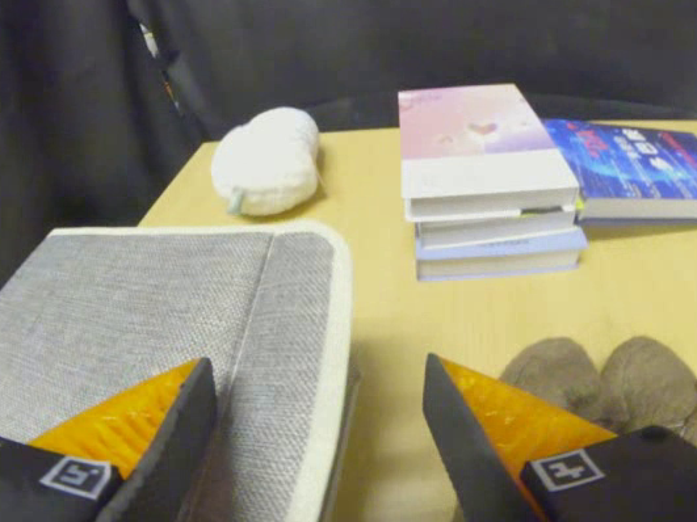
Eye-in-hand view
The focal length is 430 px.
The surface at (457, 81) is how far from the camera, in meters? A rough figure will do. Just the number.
0.72
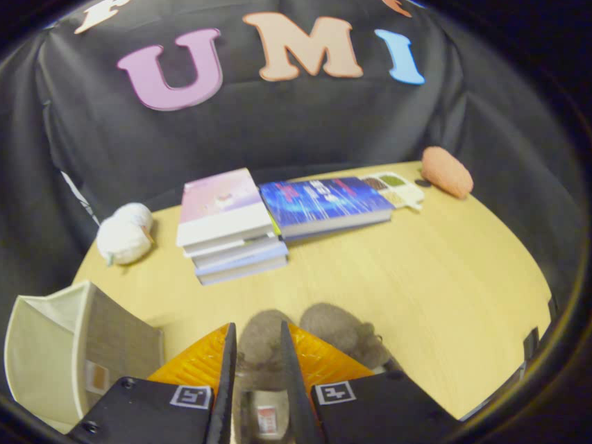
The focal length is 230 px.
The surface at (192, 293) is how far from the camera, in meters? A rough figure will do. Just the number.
0.36
